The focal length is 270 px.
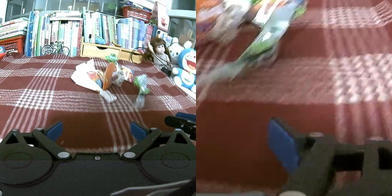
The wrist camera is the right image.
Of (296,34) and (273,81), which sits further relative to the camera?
(296,34)

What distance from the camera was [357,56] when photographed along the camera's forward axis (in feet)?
0.950

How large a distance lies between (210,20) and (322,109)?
0.199 m

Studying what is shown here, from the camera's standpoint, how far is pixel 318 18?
0.393m

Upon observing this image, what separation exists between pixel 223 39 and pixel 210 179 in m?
0.216

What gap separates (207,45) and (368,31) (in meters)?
0.213

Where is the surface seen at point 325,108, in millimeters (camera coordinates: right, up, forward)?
(26, -9, 226)

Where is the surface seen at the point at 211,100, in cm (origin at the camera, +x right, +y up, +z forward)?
(-7.5, -0.3, 24.2)

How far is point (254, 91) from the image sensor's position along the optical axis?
0.249 meters

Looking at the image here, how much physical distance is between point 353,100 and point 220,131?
113 millimetres

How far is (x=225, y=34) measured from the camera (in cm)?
33.7

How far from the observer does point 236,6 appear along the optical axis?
0.351m

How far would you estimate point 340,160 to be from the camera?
91mm

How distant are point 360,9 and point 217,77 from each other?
262mm

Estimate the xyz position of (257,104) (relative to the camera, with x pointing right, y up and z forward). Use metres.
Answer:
(-0.032, -0.006, 0.235)

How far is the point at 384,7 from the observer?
40.1cm

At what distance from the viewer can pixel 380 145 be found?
92 millimetres

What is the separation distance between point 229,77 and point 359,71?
13.1cm

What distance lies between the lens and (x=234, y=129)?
21.1 cm
